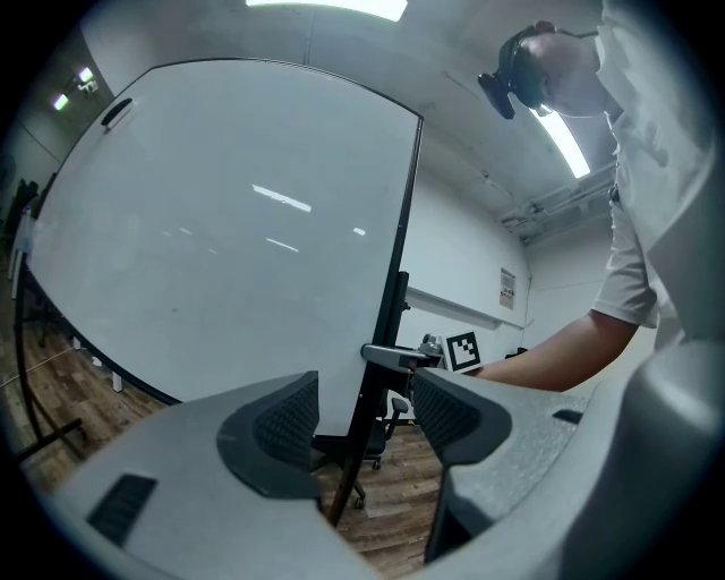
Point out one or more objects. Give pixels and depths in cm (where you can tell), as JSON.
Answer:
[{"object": "whiteboard", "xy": [228, 227]}, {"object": "wall notice", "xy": [506, 289], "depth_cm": 225.9}]

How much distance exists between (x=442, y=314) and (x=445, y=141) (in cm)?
215.6

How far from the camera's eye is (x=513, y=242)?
246.7 cm

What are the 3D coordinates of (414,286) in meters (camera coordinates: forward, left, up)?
(1.753, -0.501, 0.049)

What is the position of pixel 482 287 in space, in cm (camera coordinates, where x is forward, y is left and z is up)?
(205.9, -156.6, 4.8)

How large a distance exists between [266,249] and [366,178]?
16.7cm

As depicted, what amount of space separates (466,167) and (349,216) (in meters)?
2.52

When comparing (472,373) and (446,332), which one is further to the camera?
(446,332)

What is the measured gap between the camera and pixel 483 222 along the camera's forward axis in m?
2.23

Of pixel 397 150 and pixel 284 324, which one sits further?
pixel 397 150

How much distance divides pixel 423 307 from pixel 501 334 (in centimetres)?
158.9

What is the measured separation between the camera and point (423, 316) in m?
1.83

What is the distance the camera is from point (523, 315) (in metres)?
2.38

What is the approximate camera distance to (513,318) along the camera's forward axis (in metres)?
2.27

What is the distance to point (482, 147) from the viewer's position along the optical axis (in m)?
1.58

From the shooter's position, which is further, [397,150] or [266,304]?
[397,150]

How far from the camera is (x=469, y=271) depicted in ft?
6.61

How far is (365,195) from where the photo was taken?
21.6 cm
